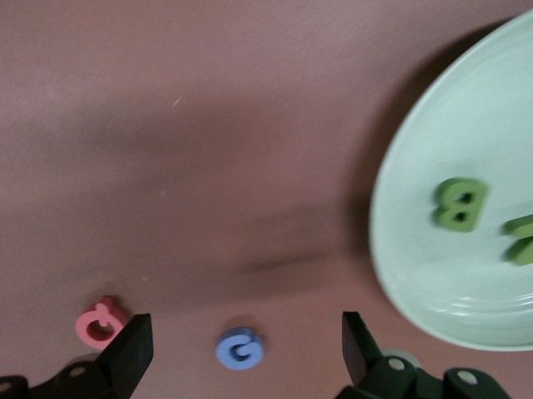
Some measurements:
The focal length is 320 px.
offset from gripper axis to the pale green plate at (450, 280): right by 13 centimetres, then up by 0 centimetres
the pale green plate forward separation from the jaw tips along the gripper's axis: 4 centimetres
